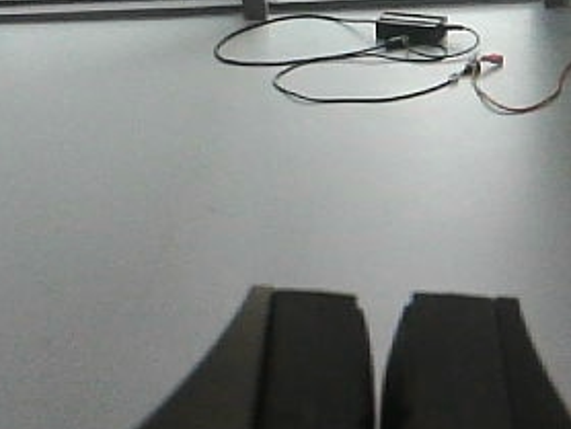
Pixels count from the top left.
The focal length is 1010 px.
Could you estimate how far point 52,138 is from the camera? I need it in m. 2.24 meters
How much distance separates the camera from point 514,349? I need it in m. 0.11 meters
When you look at this photo, can you tell me which of the two, point 298,13 or point 116,187, is positioned farther away from the camera that took it? Point 298,13
How far away from the viewer does point 358,343 sit? I need it in m. 0.11 meters
Estimate the distance between the camera and point 454,21. I need it in m. 2.58 meters
Need depth of point 136,118 from the camera. I need it in m. 2.27 meters
Next, the distance between point 298,13 and point 454,21. I need it in m. 0.44 meters
